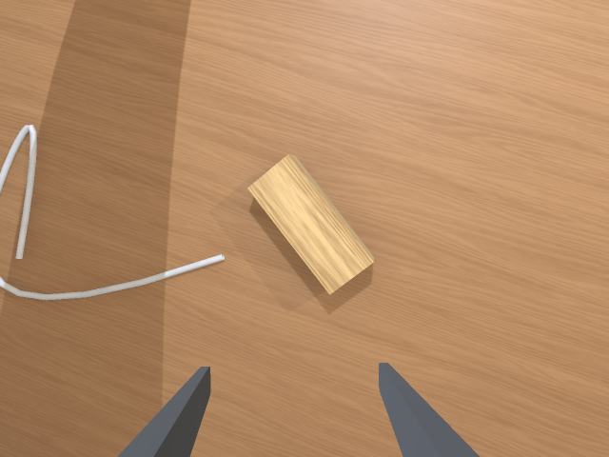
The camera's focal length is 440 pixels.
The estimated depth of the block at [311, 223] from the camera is 37 centimetres.
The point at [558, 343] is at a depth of 38 centimetres.
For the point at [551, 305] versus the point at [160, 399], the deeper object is the point at [160, 399].
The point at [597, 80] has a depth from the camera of 36 centimetres.
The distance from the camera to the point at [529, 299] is 38 centimetres.
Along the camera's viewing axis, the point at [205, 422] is 44 centimetres out.
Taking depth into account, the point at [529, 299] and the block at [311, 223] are 20 centimetres apart.
